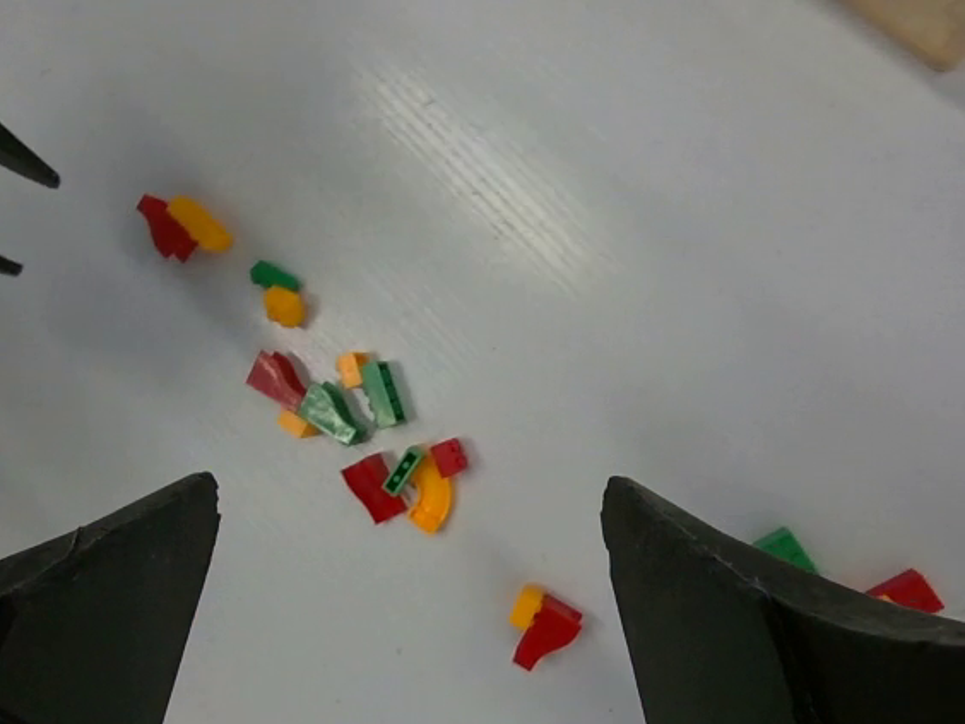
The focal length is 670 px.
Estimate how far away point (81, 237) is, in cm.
37.9
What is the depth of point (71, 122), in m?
0.377
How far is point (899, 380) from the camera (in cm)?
27.4
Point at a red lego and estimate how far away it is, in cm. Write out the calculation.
Position in the image: (367, 478)
Edges: (360, 460), (390, 520)
Size in the image = √((390 − 360)² + (520 − 460)²) = 67 px
Actual size ≈ 3.3 cm
Distance from the camera = focal length × actual size ÷ size in the image = 670 × 3.3 ÷ 67 = 33.0 cm
